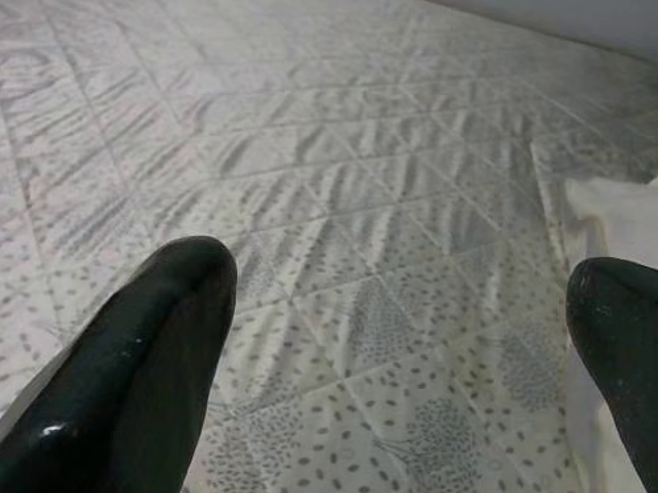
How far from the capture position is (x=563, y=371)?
0.507 metres

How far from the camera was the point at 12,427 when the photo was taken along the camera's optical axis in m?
0.059

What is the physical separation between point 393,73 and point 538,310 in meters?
0.520

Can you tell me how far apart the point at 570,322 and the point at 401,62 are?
91.9cm

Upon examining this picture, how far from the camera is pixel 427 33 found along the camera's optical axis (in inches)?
42.07

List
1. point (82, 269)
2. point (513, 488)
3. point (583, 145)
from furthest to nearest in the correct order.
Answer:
point (583, 145) > point (82, 269) > point (513, 488)

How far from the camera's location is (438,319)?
0.527 m

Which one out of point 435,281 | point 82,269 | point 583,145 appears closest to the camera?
point 82,269

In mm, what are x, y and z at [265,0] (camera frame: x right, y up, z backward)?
(-122, 476, -1044)

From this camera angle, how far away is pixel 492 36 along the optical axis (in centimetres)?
112.5

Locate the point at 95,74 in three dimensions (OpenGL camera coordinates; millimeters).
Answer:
(-319, 236, -758)

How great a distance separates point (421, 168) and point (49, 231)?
44.1 cm

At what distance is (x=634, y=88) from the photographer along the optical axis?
1.034 meters

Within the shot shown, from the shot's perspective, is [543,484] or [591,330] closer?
[591,330]

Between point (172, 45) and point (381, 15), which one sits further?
point (381, 15)

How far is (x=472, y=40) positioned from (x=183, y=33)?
0.575 m

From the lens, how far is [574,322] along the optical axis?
0.098m

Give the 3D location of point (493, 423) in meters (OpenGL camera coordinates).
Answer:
(0.142, -0.153, -0.453)

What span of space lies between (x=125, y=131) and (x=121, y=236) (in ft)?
0.613

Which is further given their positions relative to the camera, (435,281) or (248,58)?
(248,58)

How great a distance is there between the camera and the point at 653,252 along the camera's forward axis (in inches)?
18.14

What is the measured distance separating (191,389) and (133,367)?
22 mm

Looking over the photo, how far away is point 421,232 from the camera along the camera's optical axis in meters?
0.620
